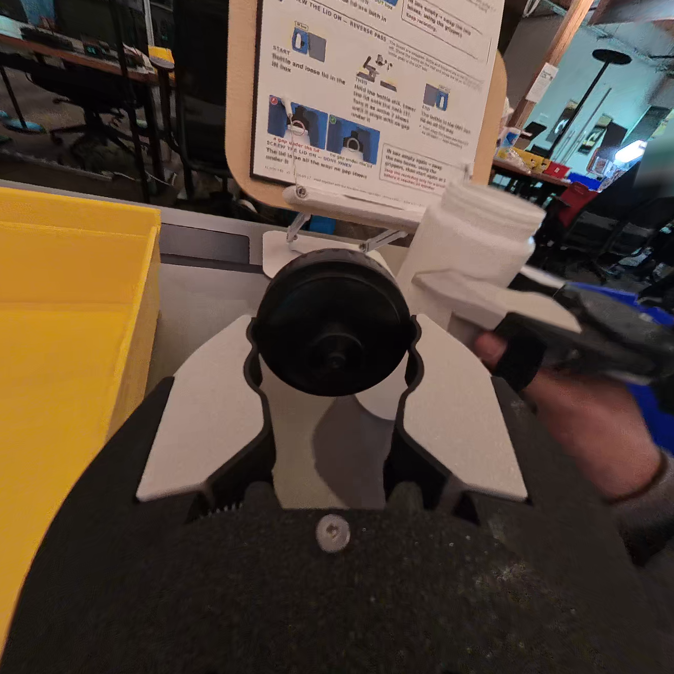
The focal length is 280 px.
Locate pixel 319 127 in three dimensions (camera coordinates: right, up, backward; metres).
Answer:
(-0.019, 0.227, -0.306)

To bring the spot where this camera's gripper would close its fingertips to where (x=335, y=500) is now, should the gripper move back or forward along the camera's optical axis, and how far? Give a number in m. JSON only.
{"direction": "forward", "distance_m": 0.067}

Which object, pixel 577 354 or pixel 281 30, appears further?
pixel 281 30

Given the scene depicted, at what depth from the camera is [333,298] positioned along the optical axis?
0.106m

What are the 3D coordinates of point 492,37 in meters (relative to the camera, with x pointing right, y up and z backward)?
(0.194, 0.372, -0.352)

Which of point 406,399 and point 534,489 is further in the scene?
point 406,399

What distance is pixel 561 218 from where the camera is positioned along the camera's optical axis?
240.3 cm

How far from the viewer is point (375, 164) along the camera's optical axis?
0.334 metres

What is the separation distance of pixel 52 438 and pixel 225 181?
1.898 metres

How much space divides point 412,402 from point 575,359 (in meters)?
0.124

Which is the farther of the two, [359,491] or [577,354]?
[359,491]

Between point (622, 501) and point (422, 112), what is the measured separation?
409 millimetres

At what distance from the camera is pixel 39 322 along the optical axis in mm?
256

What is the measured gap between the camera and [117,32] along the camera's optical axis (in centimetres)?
116.1

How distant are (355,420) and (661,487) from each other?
7.68 inches

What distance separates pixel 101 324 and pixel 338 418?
243mm

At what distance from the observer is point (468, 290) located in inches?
6.34

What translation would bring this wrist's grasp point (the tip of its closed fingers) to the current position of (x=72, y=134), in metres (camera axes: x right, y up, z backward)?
(-2.230, 1.692, -2.239)

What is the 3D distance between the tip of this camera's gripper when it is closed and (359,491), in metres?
0.152

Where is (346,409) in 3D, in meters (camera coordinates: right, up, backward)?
(0.009, -0.070, -0.273)

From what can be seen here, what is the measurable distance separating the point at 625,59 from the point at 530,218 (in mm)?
5173

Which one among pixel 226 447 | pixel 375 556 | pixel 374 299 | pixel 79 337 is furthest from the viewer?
pixel 79 337

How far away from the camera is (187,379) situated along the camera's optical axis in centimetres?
8.7

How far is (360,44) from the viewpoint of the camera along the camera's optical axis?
0.301 m

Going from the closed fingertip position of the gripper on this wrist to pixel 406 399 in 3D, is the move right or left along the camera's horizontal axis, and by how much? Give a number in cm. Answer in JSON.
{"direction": "right", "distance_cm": 2.1}

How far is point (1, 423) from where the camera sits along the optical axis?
0.191 m

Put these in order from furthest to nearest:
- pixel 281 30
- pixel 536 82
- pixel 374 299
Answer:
1. pixel 536 82
2. pixel 281 30
3. pixel 374 299
